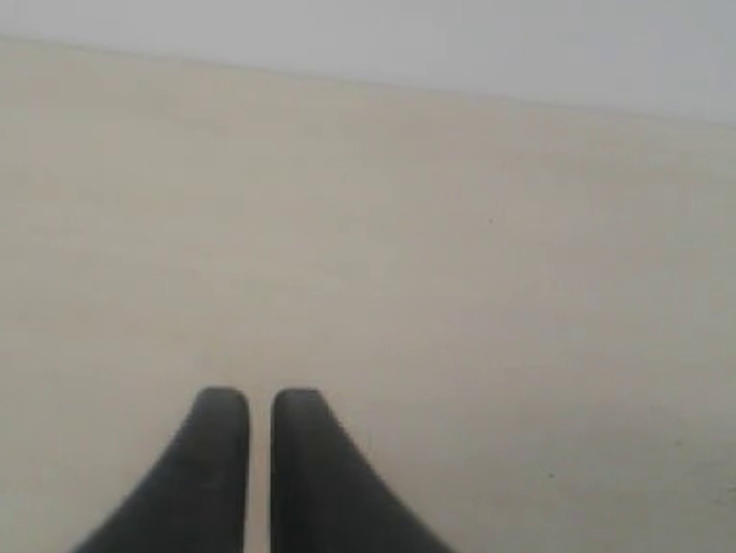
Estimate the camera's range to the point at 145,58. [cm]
68.6
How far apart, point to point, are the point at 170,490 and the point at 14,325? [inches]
14.1
